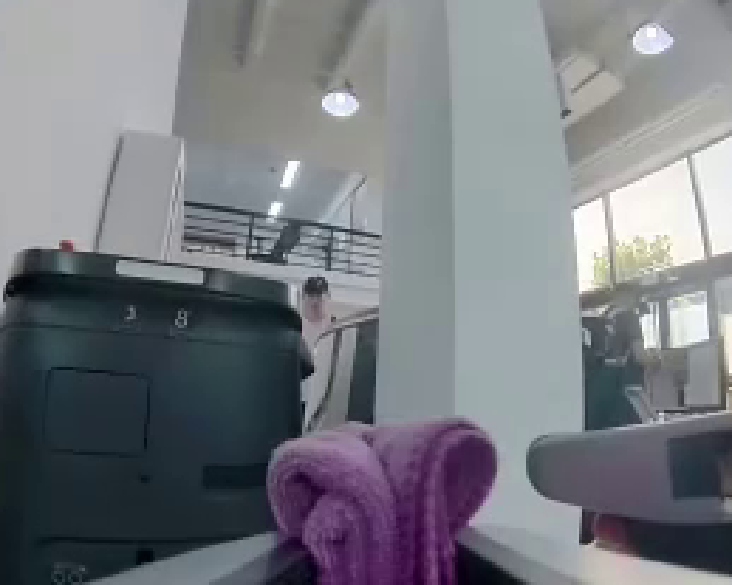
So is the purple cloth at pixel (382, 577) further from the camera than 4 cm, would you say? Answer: Yes
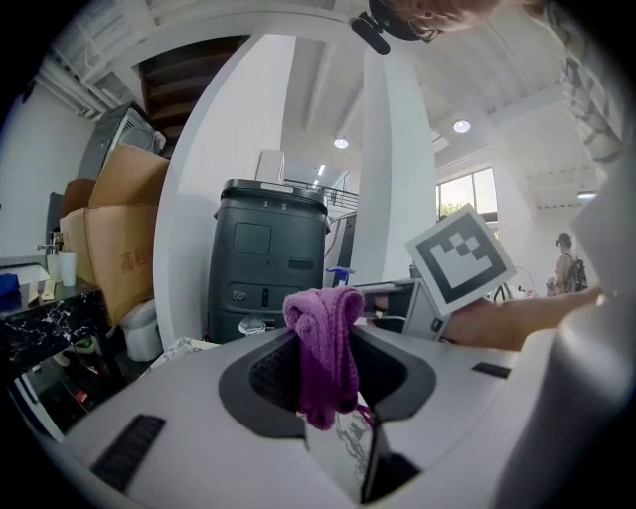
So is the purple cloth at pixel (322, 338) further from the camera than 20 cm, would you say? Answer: No
